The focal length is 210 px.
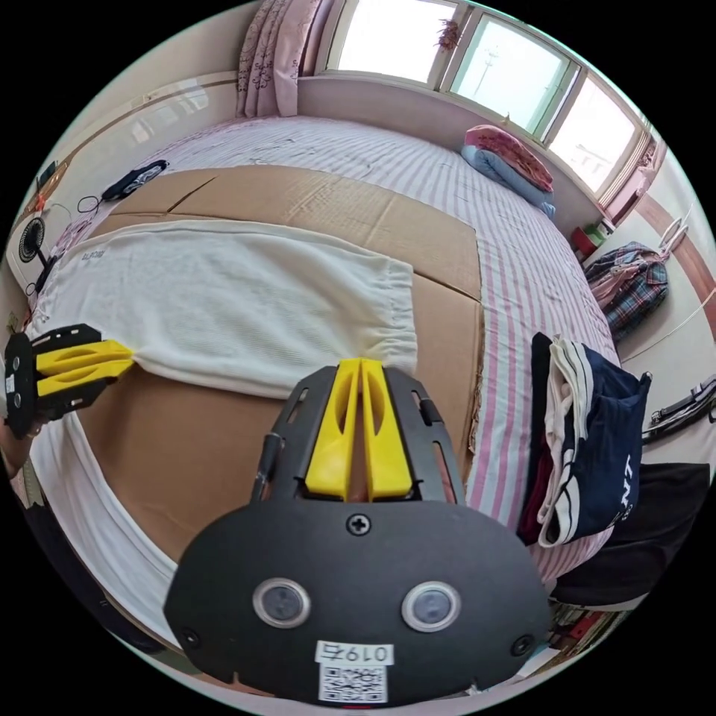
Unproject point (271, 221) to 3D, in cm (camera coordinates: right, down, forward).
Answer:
(-15.8, -24.8, 30.1)

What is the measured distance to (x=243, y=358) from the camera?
0.202 metres

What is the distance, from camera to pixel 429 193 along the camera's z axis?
509 mm

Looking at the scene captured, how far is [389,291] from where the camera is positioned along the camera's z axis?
257mm

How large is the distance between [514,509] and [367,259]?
1.362 feet

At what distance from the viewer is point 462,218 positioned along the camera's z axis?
475 millimetres

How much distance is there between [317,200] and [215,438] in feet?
1.456

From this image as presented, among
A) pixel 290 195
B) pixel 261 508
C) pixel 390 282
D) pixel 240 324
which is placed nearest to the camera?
pixel 261 508

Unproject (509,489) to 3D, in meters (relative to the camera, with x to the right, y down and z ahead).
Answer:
(0.205, 0.176, 0.215)

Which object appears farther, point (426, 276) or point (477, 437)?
point (426, 276)

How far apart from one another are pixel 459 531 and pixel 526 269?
0.664 metres

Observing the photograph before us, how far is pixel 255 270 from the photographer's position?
0.246 m

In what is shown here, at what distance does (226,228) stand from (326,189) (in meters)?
0.239

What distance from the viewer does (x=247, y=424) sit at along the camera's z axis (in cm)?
18.7

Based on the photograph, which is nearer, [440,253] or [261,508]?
[261,508]

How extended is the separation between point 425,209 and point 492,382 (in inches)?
16.59

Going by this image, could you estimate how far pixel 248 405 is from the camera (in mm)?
194

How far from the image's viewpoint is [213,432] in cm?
17.6

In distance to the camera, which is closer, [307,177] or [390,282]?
[390,282]

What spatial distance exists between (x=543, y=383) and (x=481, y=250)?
1.105 ft

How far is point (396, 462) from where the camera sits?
0.219 feet

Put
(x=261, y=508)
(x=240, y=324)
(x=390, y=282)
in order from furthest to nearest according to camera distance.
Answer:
(x=390, y=282), (x=240, y=324), (x=261, y=508)

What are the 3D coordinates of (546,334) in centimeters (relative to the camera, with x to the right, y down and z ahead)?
(40.6, -6.0, 35.0)
